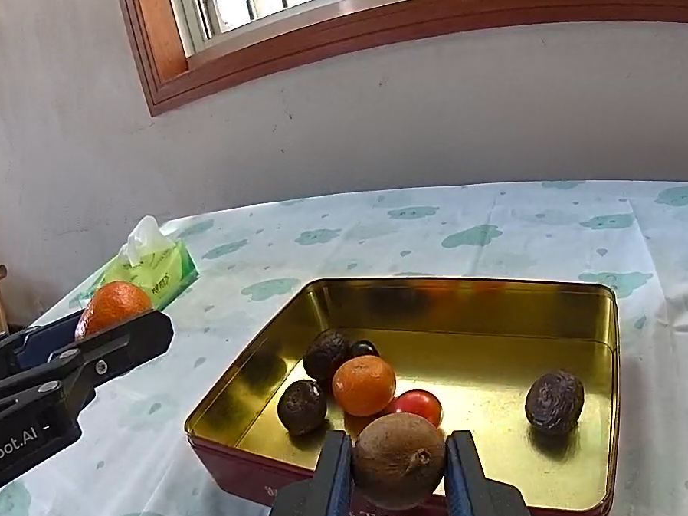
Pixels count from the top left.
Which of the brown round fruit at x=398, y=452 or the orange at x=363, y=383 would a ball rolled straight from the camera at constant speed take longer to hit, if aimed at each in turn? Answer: The orange
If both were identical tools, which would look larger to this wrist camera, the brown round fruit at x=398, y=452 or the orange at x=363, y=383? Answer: The brown round fruit
